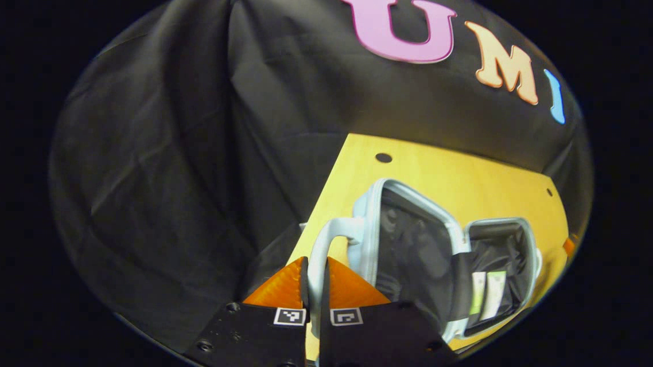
Question: What depth does the camera see point [363, 143] at?
Answer: 622 millimetres.

Question: What depth does the camera see point [182, 166] at?
Answer: 421 millimetres.

Question: What depth does the camera see point [181, 102] at?
Answer: 359 millimetres.

Question: What depth does the camera see point [180, 148] at?
Answer: 405 millimetres.

Question: What depth does the camera see point [393, 156] at?
Answer: 559 millimetres.

Question: What depth does the camera see point [320, 183] at?
Answer: 874 millimetres.

